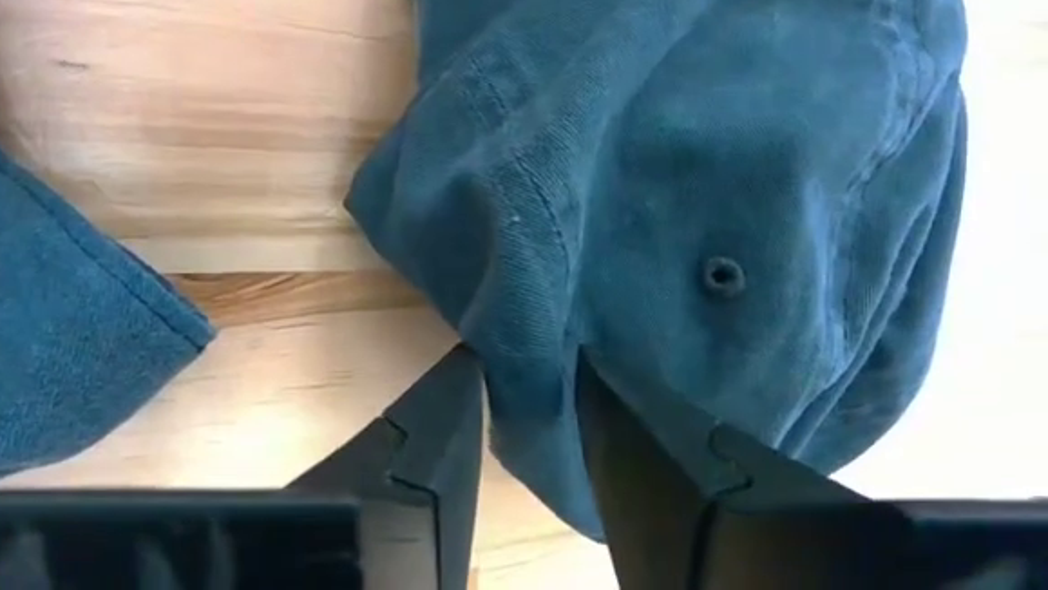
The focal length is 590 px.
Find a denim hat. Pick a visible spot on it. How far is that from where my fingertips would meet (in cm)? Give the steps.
Where the fingertips would meet: at (527, 371), depth: about 11.0 cm
Denim hat: at (659, 180), depth: about 11.3 cm
Forward = object depth - fingertip depth = 11.3 - 11.0 = 0.3 cm
Right of the fingertips: about 2.6 cm
Down from the fingertips: about -3.6 cm
Total distance = sqrt(forward^2 + right^2 + down^2) = sqrt(0.3^2 + 2.6^2 + (-3.6)^2) = 4.5 cm
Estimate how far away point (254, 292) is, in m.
0.147
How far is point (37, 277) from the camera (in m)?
0.102
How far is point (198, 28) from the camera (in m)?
0.133
